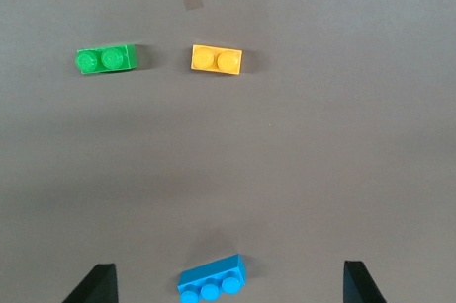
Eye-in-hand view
the blue brick at pixel (212, 280) size along longest axis ... 101 mm
far object the blue brick at pixel (212, 280) vs the green brick at pixel (108, 60) ... the blue brick
